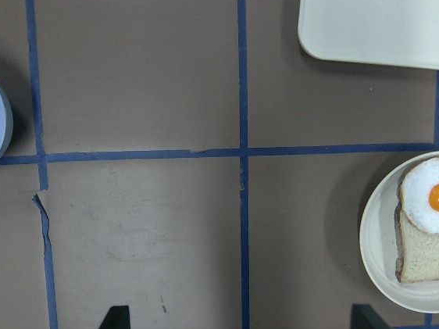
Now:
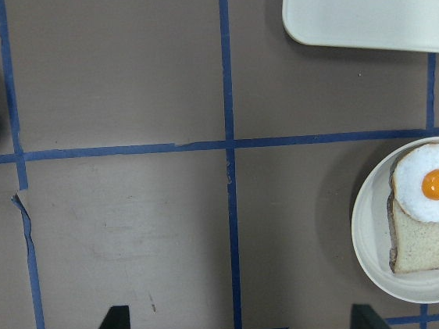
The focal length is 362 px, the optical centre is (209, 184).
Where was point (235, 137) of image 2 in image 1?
[249, 146]
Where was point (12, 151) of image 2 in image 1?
[34, 153]
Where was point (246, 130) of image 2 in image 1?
[260, 139]
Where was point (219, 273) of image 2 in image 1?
[229, 277]
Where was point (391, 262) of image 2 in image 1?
[397, 272]
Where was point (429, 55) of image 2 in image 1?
[437, 73]
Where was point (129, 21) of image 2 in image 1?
[151, 32]
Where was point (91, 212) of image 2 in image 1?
[108, 214]
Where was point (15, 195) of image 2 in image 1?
[35, 195]
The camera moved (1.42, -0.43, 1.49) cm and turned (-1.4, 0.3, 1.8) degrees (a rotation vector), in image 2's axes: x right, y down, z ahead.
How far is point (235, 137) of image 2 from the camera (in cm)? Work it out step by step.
Match in image 1: (249, 146)
Lens distortion: small
Corrected for the turn = (249, 146) rotated by (1.4, -0.3, -1.8) degrees = (246, 136)
Shift in x = 246 − 235 = 11 px
Pixels from centre = 246 − 209 = 37 px
Depth = (focal length × move right − pixels from centre × move ahead) / shift = (362 × 1.42 − 37 × 1.49) / 11 = (514.04 − 55.13) / 11 = 458.91 / 11 = 41.7 cm
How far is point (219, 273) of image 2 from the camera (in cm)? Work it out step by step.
Match in image 1: (229, 277)
Lens distortion: small
Corrected for the turn = (229, 277) rotated by (1.4, -0.3, -1.8) degrees = (230, 267)
Shift in x = 230 − 219 = 11 px
Pixels from centre = 230 − 209 = 21 px
Depth = (focal length × move right − pixels from centre × move ahead) / shift = (362 × 1.42 − 21 × 1.49) / 11 = (514.04 − 31.29) / 11 = 482.75 / 11 = 43.9 cm
